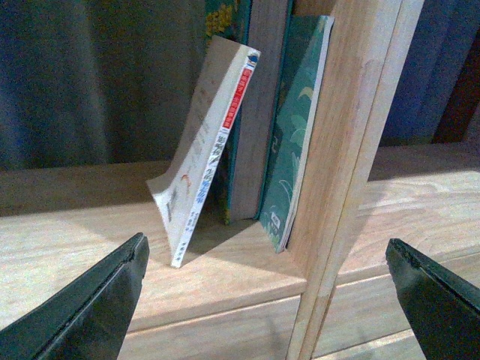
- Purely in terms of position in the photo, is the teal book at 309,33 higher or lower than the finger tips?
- higher
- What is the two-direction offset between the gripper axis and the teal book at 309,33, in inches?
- 1.8 inches to the right, 2.2 inches up
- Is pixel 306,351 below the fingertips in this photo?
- yes
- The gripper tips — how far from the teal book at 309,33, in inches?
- 7.9 inches
